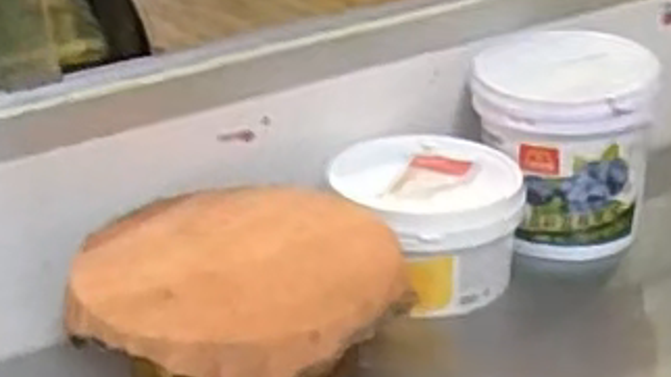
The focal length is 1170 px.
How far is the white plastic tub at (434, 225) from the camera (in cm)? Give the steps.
Endpoints: (326, 184), (524, 184)
Real size ≈ 21.0 cm
Size in the image = 524 - 326 = 198 px
Depth = focal length · real size / size in the image = 1170 · 21.0 / 198 = 124.1 cm
